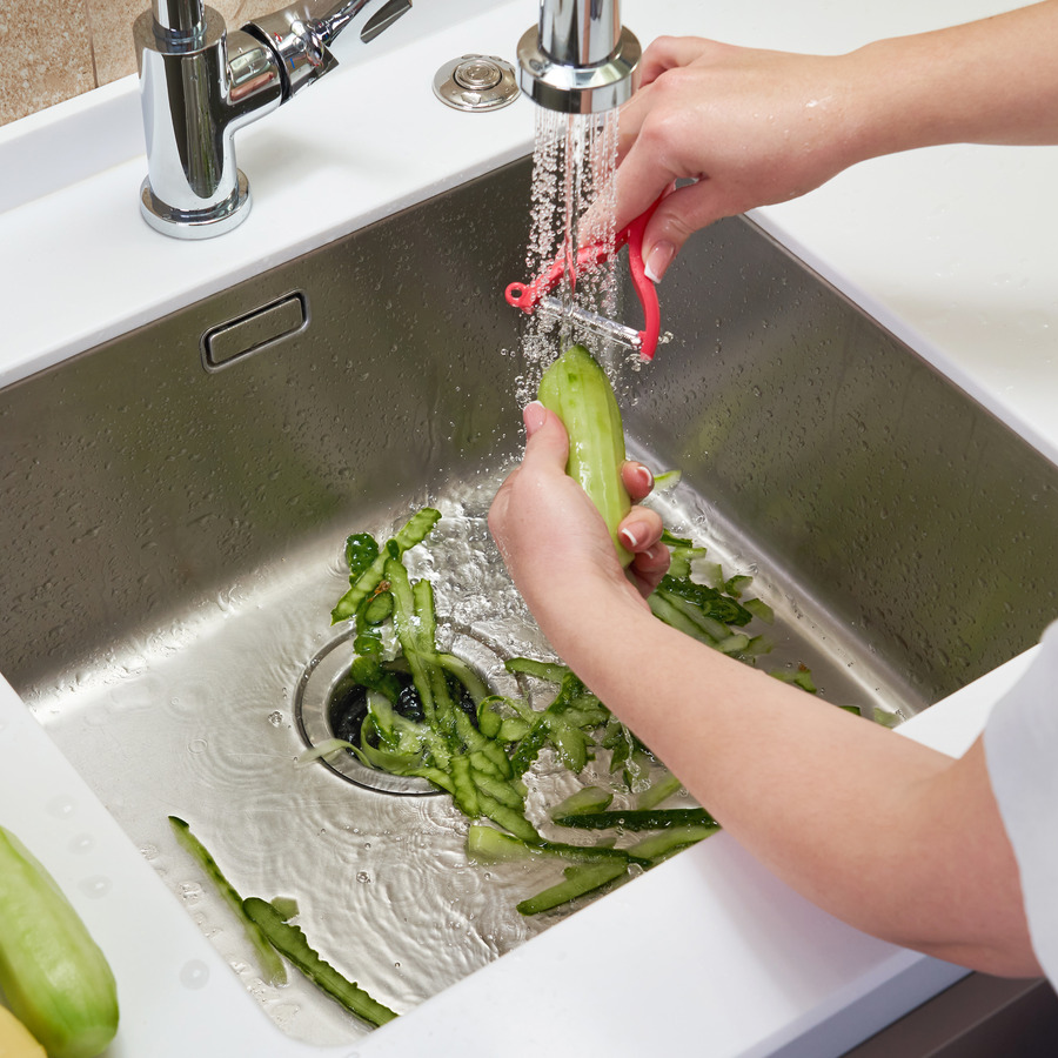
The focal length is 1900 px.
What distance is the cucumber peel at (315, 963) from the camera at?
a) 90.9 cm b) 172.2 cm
a

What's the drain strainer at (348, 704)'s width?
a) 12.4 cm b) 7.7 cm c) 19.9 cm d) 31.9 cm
a

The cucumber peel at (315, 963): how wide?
1.1 cm

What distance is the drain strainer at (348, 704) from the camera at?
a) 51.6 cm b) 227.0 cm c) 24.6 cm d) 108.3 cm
d

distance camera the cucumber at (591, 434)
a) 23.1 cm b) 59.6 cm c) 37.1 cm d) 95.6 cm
d

